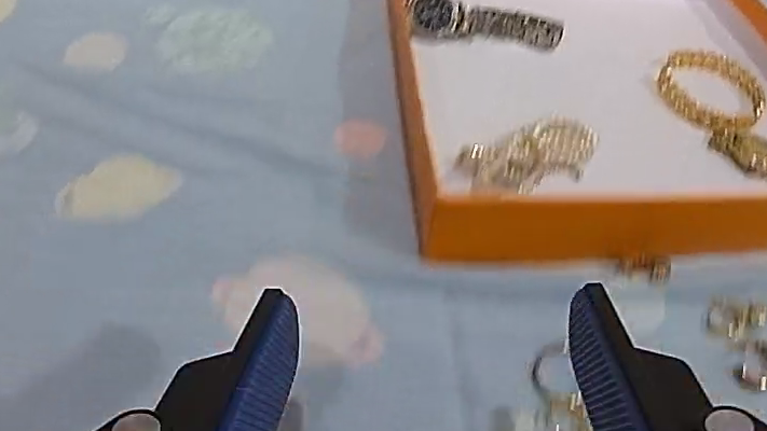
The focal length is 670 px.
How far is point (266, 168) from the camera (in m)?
0.23
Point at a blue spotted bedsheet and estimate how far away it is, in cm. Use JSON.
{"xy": [120, 110], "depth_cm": 24.3}
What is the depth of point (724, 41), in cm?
35.5
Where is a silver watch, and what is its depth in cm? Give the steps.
Location: (438, 17)
Edges: (407, 9), (563, 26)
Apparent size = √((563 - 407)² + (26 - 9)²) = 157 px
True size ≈ 7.7 cm
Distance from the camera = focal length × true size / apparent size = 670 × 7.7 / 157 = 32.9 cm
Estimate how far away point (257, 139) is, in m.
0.24
